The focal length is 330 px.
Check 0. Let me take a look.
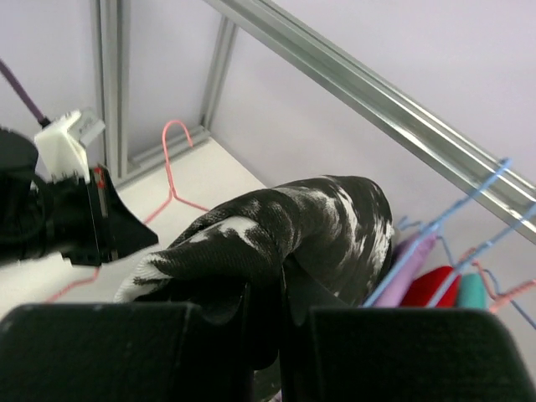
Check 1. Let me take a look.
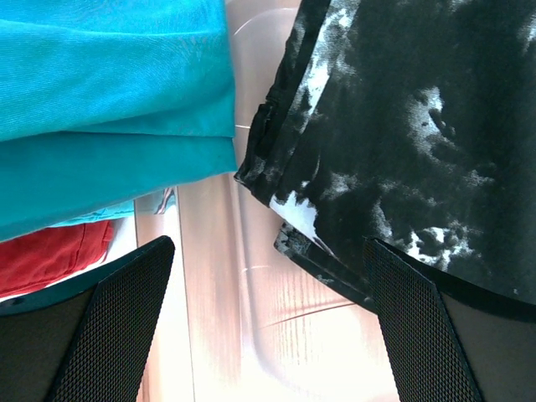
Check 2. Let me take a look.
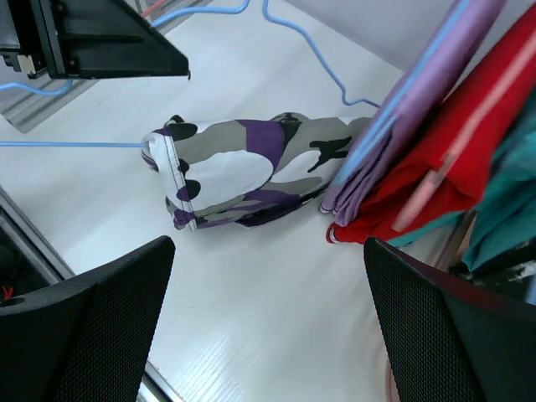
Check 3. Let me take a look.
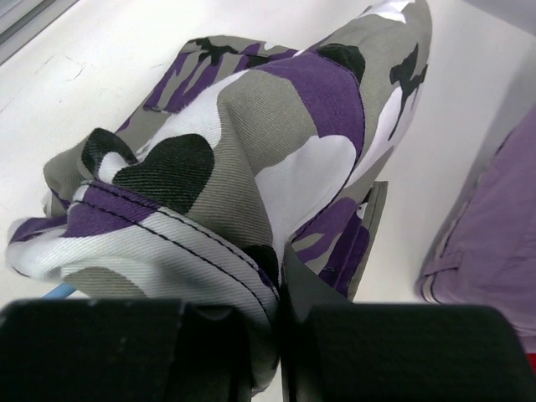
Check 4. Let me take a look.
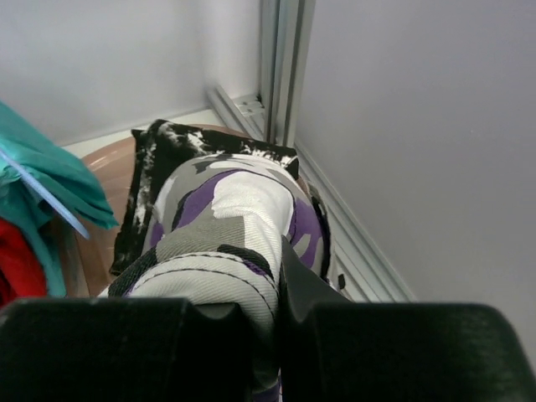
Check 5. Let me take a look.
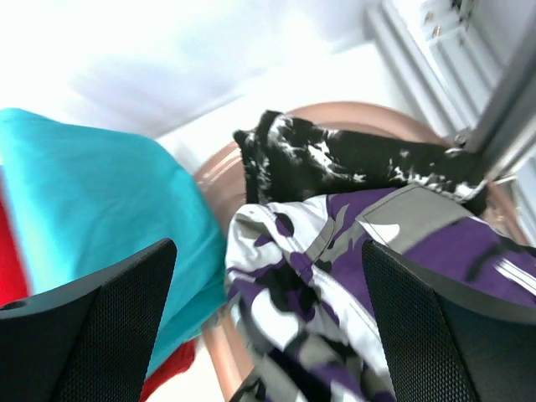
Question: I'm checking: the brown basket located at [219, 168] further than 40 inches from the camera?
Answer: no

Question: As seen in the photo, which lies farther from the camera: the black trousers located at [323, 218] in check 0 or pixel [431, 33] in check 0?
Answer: pixel [431, 33] in check 0

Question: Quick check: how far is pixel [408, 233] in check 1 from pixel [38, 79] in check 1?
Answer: 7.5 inches

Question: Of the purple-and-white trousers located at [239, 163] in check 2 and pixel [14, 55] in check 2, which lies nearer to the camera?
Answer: pixel [14, 55] in check 2

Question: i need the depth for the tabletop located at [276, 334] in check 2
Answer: 17.3 inches

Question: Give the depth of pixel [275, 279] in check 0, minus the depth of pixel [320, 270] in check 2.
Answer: -15.2 inches

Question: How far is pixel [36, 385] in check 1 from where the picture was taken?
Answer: 2.6 inches

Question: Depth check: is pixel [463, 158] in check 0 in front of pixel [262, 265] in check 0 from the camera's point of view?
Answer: no

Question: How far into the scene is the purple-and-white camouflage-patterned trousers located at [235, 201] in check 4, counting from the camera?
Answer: 4.6 inches

